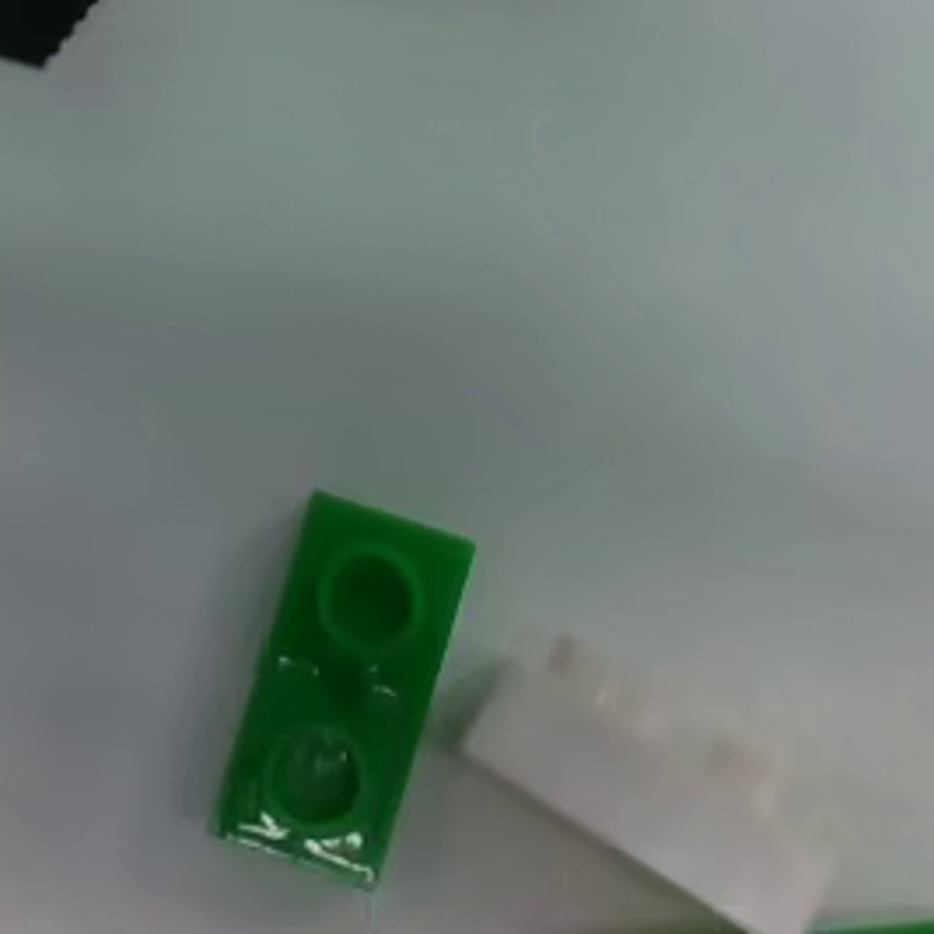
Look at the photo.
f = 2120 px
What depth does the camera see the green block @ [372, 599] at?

19 cm

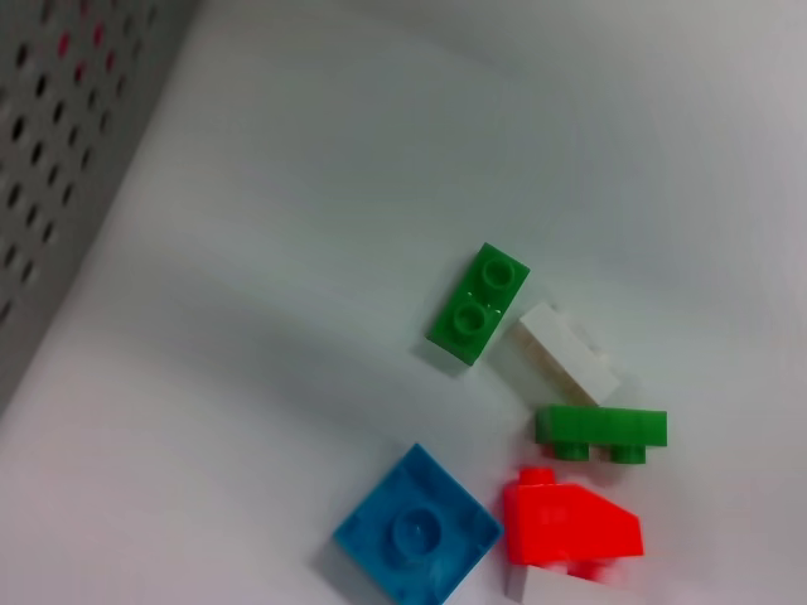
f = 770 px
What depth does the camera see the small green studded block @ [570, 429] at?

20 cm

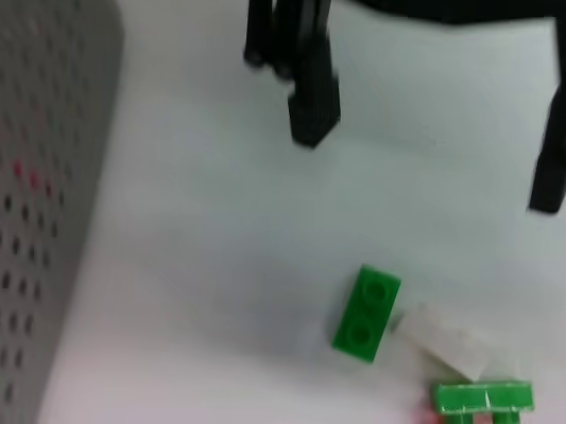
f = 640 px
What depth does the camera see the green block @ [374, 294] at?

23 cm

